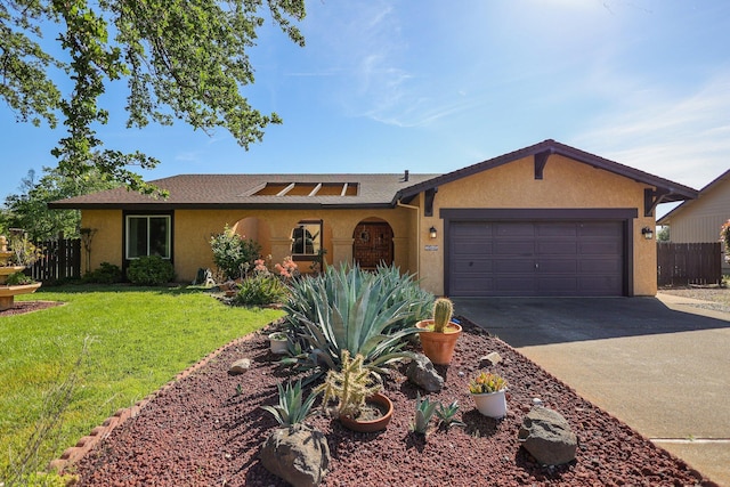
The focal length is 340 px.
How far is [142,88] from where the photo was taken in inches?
245

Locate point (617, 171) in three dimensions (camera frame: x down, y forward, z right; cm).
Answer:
(-197, 930, 693)

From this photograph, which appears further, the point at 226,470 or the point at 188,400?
the point at 188,400

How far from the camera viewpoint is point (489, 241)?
9.95m

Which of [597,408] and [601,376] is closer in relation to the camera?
[597,408]

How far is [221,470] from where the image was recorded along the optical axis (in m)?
2.19

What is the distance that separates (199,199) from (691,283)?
18931 mm

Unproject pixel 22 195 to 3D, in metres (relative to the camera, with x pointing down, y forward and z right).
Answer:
(-3.57, 25.28, -25.56)

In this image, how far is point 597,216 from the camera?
9.80 m

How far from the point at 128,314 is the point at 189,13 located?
5.84 metres

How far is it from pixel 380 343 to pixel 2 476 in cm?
289

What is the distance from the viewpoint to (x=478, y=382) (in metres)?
2.93

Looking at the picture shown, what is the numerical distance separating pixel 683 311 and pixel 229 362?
32.3ft

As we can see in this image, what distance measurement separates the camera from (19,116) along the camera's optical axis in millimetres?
6871

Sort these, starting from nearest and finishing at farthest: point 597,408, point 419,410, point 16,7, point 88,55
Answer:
point 419,410 → point 597,408 → point 88,55 → point 16,7

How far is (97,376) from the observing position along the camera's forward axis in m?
3.94

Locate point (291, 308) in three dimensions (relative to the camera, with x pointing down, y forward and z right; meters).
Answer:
(0.82, 4.27, -0.93)

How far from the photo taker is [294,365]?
368 centimetres

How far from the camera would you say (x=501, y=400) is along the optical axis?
2.84m

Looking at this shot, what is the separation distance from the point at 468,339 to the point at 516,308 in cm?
390

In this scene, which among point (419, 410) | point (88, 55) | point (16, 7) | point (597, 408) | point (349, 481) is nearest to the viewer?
point (349, 481)

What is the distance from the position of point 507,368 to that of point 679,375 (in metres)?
2.15

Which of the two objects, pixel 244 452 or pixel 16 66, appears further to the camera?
pixel 16 66
